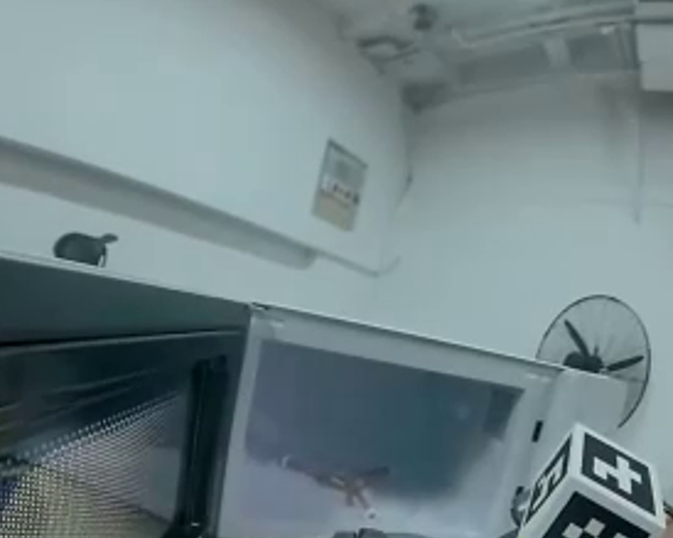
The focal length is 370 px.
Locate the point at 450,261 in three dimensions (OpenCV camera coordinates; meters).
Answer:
(0.832, -0.069, 2.676)

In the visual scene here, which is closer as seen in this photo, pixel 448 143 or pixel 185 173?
pixel 185 173

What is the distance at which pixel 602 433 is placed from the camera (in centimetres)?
32.4

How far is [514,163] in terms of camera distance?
2550mm

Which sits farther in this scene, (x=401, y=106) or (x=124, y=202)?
(x=401, y=106)

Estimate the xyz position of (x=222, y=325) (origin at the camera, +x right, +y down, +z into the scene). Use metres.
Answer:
(-0.076, 0.036, 0.238)

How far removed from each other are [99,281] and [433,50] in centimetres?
310.2

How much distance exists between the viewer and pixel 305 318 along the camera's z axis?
32.5 cm

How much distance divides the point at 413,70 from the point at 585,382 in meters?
3.074

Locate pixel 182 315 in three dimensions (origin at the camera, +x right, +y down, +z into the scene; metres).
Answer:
(-0.077, 0.021, 0.177)

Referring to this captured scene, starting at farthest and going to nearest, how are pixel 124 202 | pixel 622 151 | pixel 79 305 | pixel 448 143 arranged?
pixel 448 143, pixel 622 151, pixel 124 202, pixel 79 305

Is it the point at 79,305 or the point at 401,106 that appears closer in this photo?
the point at 79,305

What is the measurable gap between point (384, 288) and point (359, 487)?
259.9 cm

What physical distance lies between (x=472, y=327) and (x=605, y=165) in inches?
54.95

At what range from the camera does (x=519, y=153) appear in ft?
8.342

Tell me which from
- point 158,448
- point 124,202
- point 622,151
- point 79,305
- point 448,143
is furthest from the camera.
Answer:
point 448,143

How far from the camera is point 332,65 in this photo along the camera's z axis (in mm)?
2528

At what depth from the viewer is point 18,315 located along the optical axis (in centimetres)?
7.7

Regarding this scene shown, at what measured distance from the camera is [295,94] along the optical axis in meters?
2.330

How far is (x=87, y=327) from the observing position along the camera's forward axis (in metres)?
0.105

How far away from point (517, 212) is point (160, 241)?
2.234 metres

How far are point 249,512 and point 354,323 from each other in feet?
0.720

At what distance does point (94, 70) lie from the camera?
4.905ft
